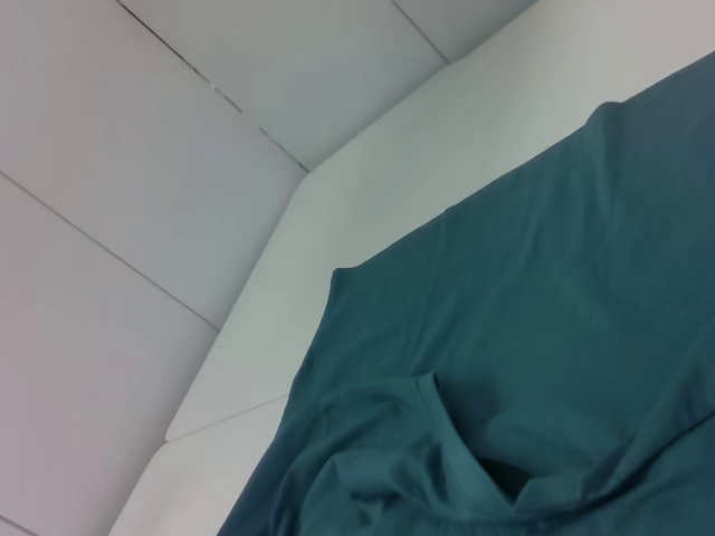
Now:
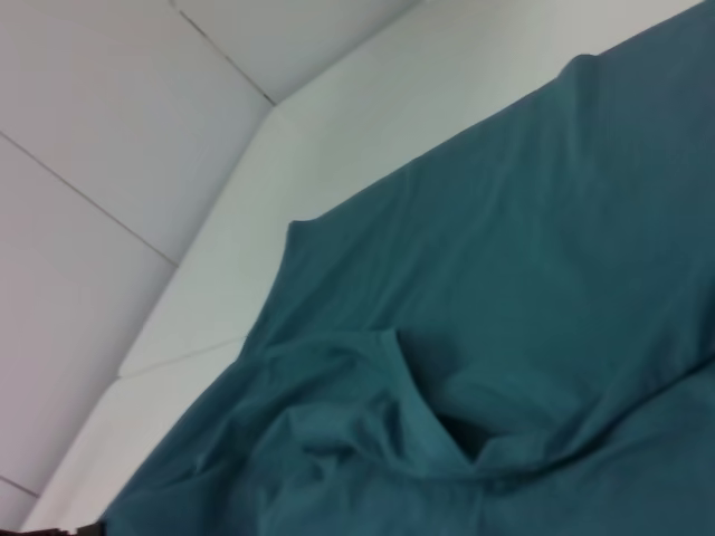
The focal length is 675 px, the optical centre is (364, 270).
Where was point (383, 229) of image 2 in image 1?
[422, 276]
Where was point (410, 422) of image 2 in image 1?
[452, 465]
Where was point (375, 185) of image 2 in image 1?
[413, 234]
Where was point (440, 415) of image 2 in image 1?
[480, 458]
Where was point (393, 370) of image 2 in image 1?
[435, 414]
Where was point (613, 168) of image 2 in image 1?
[642, 210]
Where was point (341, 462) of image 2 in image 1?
[386, 507]
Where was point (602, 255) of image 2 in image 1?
[634, 295]
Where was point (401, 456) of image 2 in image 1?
[444, 499]
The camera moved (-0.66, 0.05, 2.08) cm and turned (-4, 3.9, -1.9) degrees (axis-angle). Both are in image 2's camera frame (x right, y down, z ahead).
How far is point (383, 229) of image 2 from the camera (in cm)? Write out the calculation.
Same point in image 1: (422, 276)
Lens distortion: small
Without the rotation = (422, 276) rotated by (4, -3.9, 1.9) degrees = (377, 230)
Parallax in x = 377 - 383 = -6 px, too small to triangulate
Depth by eye ≈ 63.8 cm
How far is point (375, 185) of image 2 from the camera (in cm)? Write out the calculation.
Same point in image 1: (413, 234)
Lens distortion: small
Without the rotation = (413, 234) rotated by (4, -3.9, 1.9) degrees = (369, 188)
Parallax in x = 369 - 375 = -6 px, too small to triangulate
Depth by eye ≈ 71.5 cm
